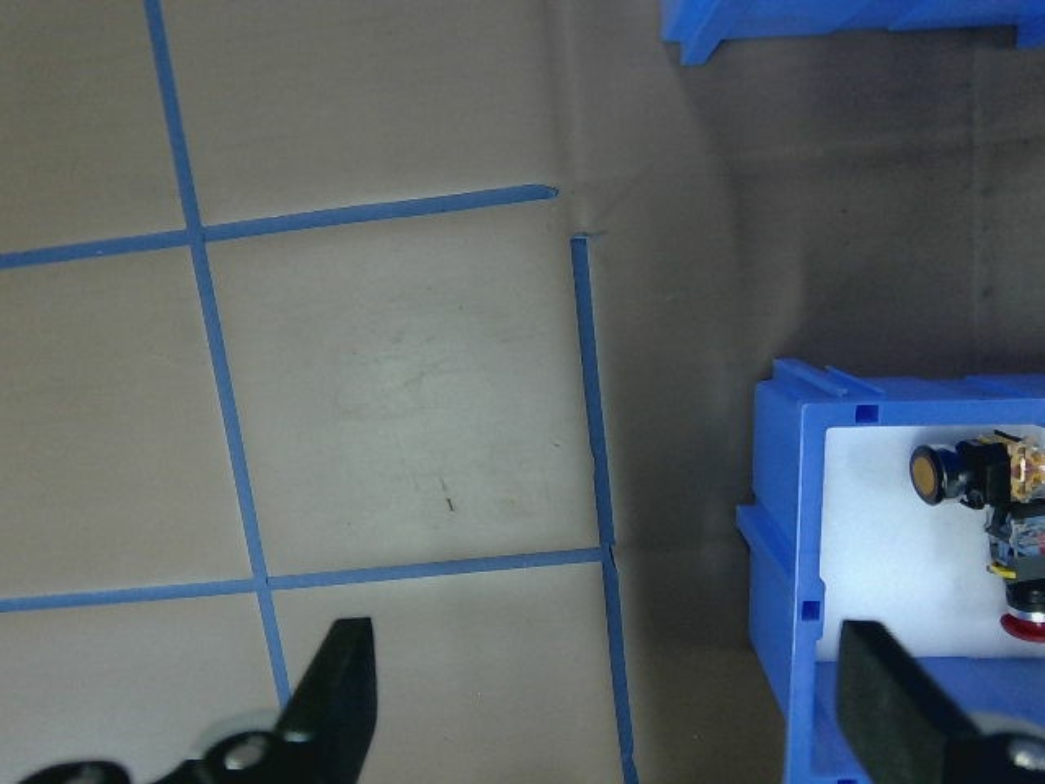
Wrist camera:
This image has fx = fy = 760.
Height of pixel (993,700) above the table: 7.7cm
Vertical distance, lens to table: 47.7cm
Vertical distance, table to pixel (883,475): 2.7cm
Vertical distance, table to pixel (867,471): 2.6cm
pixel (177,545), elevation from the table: 0.0cm
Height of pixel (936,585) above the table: 2.9cm
